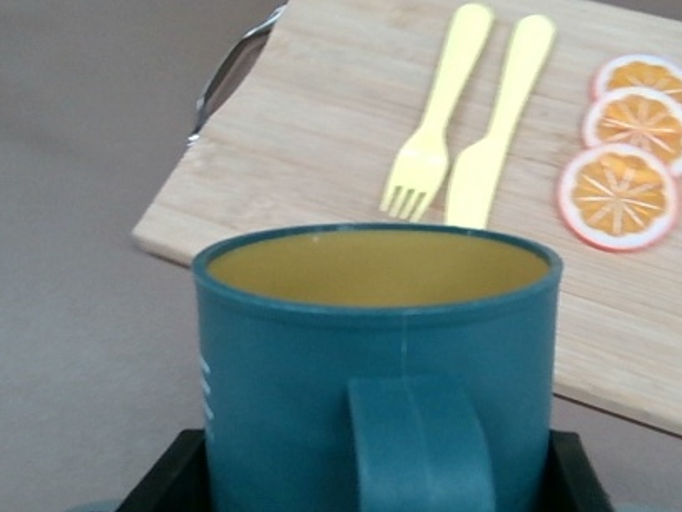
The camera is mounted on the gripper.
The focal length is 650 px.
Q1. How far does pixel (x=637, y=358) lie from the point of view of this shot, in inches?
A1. 10.6

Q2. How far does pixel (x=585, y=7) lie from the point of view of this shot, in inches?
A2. 14.6

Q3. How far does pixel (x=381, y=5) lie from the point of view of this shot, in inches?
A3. 15.3

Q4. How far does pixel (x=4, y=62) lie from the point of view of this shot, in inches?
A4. 16.7

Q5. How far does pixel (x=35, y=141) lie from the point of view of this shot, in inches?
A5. 15.3

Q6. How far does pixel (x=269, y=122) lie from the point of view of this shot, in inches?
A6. 13.9

